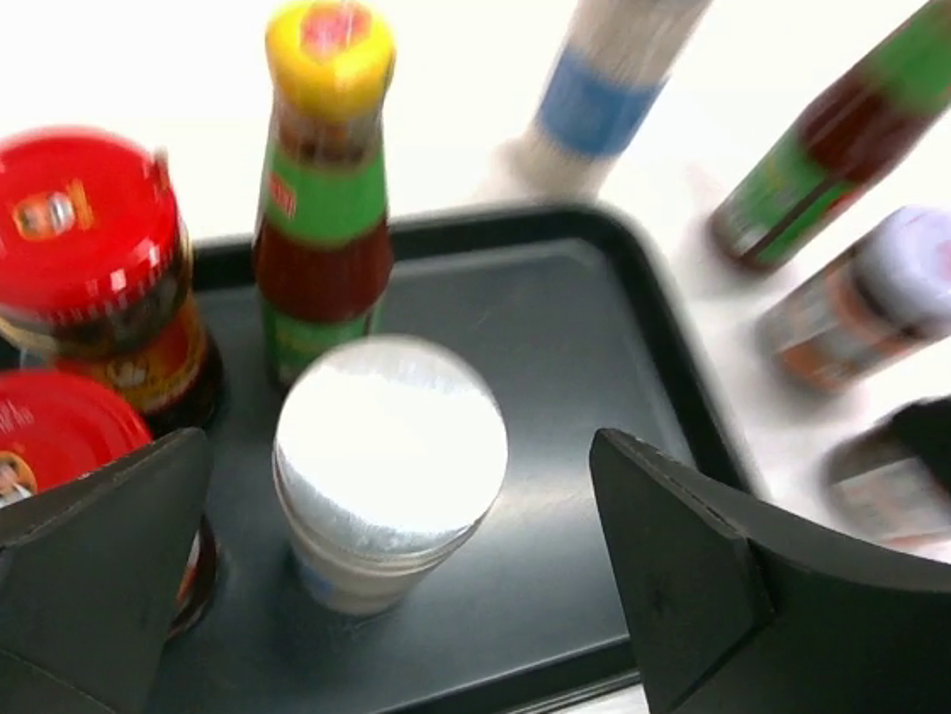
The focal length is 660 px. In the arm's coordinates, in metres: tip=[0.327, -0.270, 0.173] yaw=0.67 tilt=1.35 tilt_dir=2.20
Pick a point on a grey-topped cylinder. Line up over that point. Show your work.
Grey-topped cylinder: pixel (391, 434)
Spot straight below the gripper: (391, 460)
Error right in the picture ≈ 0.000 m
Error up in the picture ≈ 0.006 m
Picture right, in the arm's axes = (cos(yaw), sin(yaw)) = (cos(0.67), sin(0.67)) = (0.784, 0.621)
Picture up, in the arm's axes = (-sin(yaw), cos(yaw)) = (-0.621, 0.784)
Move = error right × picture right + error up × picture up = 0.000 × (0.784, 0.621) + 0.006 × (-0.621, 0.784) = (-0.004, 0.005) m
New position = tip + move = (0.327, -0.270) + (-0.004, 0.005) = (0.323, -0.265) m
Distance to move = √((-0.004)² + 0.005²) = 0.006 m
Lined up before moving (within 0.02 m)? 0.006 < 0.02, so yes
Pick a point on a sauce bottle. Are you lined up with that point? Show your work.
Sauce bottle: pixel (323, 255)
Spot straight below the gripper: (391, 460)
Error right in the picture ≈ -0.019 m
Error up in the picture ≈ 0.079 m
Picture right, in the arm's axes = (cos(yaw), sin(yaw)) = (cos(0.67), sin(0.67)) = (0.784, 0.621)
Picture up, in the arm's axes = (-sin(yaw), cos(yaw)) = (-0.621, 0.784)
Move = error right × picture right + error up × picture up = -0.019 × (0.784, 0.621) + 0.079 × (-0.621, 0.784) = (-0.064, 0.050) m
New position = tip + move = (0.327, -0.270) + (-0.064, 0.050) = (0.263, -0.220) m
Distance to move = √((-0.064)² + 0.050²) = 0.081 m
Lined up (within 0.02 m)? 0.081 ≥ 0.02, so no
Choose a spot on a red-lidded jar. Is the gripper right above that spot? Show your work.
Red-lidded jar: pixel (60, 226)
Spot straight below the gripper: (391, 460)
Error right in the picture ≈ -0.095 m
Error up in the picture ≈ 0.072 m
Picture right, in the arm's axes = (cos(yaw), sin(yaw)) = (cos(0.67), sin(0.67)) = (0.784, 0.621)
Picture up, in the arm's axes = (-sin(yaw), cos(yaw)) = (-0.621, 0.784)
Move = error right × picture right + error up × picture up = -0.095 × (0.784, 0.621) + 0.072 × (-0.621, 0.784) = (-0.119, -0.003) m
New position = tip + move = (0.327, -0.270) + (-0.119, -0.003) = (0.208, -0.273) m
Distance to move = √((-0.119)² + (-0.003)²) = 0.119 m
Lined up (within 0.02 m)? 0.119 ≥ 0.02, so no
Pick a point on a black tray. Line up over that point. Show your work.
Black tray: pixel (545, 298)
Spot straight below the gripper: (391, 460)
Error right in the picture ≈ 0.104 m
Error up in the picture ≈ 0.149 m
Picture right, in the arm's axes = (cos(yaw), sin(yaw)) = (cos(0.67), sin(0.67)) = (0.784, 0.621)
Picture up, in the arm's axes = (-sin(yaw), cos(yaw)) = (-0.621, 0.784)
Move = error right × picture right + error up × picture up = 0.104 × (0.784, 0.621) + 0.149 × (-0.621, 0.784) = (-0.011, 0.181) m
New position = tip + move = (0.327, -0.270) + (-0.011, 0.181) = (0.316, -0.089) m
Distance to move = √((-0.011)² + 0.181²) = 0.181 m
Lined up before moving (within 0.02 m)? 0.181 ≥ 0.02, so no
